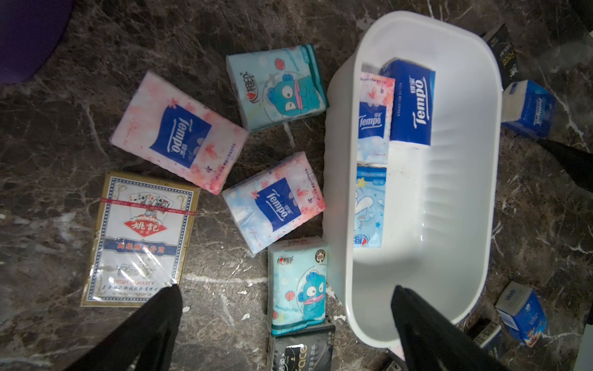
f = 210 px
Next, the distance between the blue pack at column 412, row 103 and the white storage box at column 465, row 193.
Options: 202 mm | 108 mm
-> 108 mm
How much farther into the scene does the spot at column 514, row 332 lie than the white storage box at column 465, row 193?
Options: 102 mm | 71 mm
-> 102 mm
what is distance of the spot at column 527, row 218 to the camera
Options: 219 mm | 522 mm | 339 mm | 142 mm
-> 339 mm
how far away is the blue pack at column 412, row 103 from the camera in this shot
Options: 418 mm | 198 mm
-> 198 mm
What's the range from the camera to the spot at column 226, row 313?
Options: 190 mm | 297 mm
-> 190 mm
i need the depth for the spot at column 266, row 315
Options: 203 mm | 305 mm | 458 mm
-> 203 mm
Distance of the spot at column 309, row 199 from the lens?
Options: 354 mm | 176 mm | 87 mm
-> 176 mm
